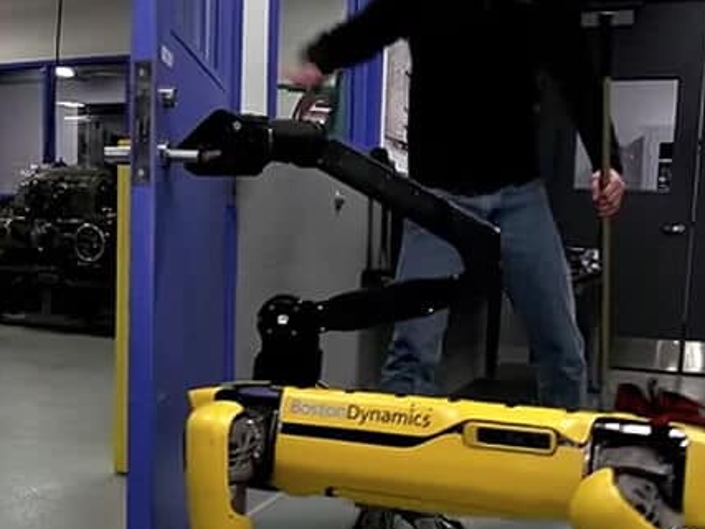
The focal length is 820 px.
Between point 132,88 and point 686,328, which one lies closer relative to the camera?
point 132,88

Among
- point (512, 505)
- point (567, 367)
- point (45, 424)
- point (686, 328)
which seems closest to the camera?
point (512, 505)

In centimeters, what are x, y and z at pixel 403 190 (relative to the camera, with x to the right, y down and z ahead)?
(8, -12, 135)

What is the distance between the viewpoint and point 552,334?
197 centimetres

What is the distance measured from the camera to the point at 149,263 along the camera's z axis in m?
1.20

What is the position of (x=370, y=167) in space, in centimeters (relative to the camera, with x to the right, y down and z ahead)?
(3, -15, 133)

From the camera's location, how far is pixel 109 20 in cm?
748

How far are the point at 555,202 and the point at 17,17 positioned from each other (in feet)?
18.1

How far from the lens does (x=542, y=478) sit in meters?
0.97

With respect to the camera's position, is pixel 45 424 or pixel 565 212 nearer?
pixel 45 424

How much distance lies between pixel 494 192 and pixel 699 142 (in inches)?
137

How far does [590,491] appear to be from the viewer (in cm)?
92

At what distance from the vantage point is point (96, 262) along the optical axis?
5360mm

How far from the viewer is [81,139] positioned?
7.66 metres

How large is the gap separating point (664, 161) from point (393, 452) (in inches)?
176

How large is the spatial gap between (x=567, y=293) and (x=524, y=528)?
0.64 m

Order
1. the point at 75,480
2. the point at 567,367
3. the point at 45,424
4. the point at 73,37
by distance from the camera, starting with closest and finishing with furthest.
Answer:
the point at 567,367 < the point at 75,480 < the point at 45,424 < the point at 73,37

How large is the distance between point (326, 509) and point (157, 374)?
1.10 metres

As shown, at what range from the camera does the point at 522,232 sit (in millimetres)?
1948

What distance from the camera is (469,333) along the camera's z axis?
3748 mm

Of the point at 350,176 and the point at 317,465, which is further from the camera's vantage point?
the point at 350,176

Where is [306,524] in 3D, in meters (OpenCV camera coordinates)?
(-0.12, 0.67, 2.07)

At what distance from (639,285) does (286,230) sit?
3.37m
